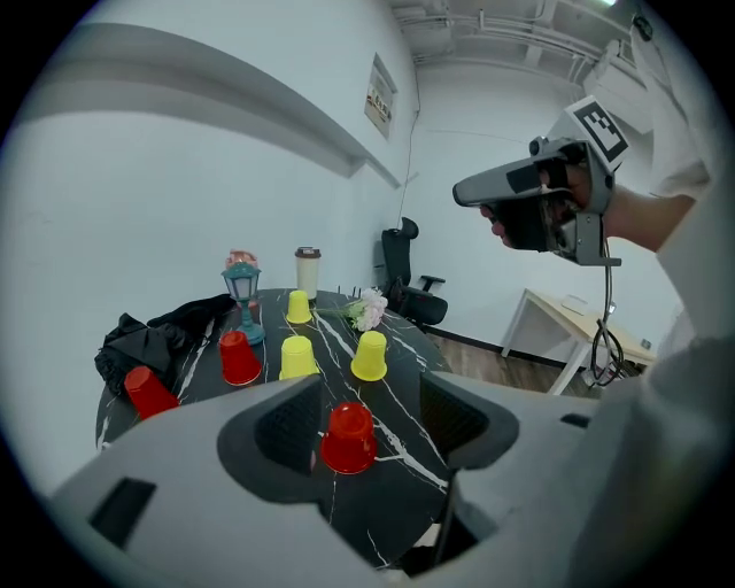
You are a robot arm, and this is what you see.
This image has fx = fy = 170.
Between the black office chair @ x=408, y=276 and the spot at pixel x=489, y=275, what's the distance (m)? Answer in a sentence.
The spot at pixel x=489, y=275 lies at a distance from the black office chair @ x=408, y=276 of about 0.79 metres.
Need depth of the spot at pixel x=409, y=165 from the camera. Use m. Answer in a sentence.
In this image, the depth of the spot at pixel x=409, y=165 is roughly 1.47 metres.
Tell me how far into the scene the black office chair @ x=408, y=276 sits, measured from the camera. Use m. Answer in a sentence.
In this image, the depth of the black office chair @ x=408, y=276 is roughly 1.67 metres.
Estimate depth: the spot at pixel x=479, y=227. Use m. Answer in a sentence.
Measured from the camera, the spot at pixel x=479, y=227 is 1.38 metres away.
